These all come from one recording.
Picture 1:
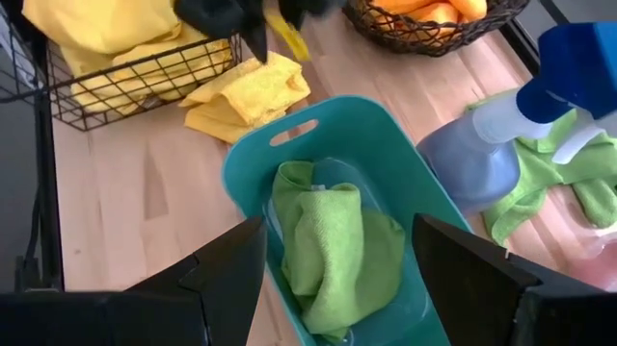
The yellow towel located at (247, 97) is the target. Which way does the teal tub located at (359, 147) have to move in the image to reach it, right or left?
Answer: left
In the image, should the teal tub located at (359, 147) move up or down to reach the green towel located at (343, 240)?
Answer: down
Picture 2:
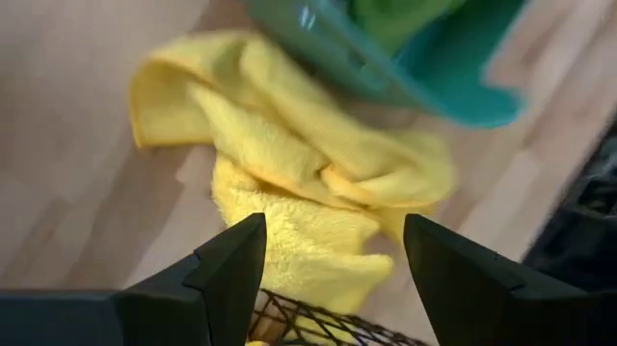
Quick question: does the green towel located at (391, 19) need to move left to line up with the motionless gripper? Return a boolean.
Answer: true
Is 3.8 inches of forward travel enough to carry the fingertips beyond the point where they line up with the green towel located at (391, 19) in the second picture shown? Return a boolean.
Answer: false
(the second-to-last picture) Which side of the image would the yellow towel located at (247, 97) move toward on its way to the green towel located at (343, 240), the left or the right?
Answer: right
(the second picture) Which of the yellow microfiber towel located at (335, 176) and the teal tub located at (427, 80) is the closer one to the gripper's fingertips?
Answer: the yellow microfiber towel
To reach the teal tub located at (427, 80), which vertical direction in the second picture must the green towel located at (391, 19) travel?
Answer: down
